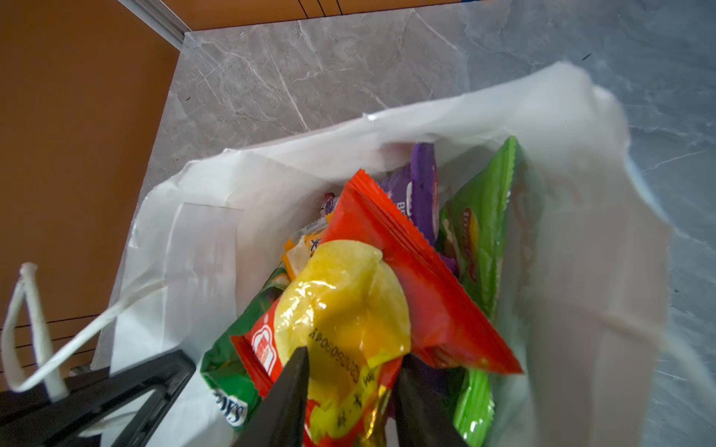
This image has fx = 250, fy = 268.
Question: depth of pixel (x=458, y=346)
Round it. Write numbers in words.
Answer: Eight centimetres.

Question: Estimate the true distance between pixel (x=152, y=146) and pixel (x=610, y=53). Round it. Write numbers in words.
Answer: Eighty-two centimetres.

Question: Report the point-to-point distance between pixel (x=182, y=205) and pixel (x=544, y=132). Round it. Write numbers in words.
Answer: Fifteen centimetres.

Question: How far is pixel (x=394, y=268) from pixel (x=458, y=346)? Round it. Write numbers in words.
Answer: Three centimetres.

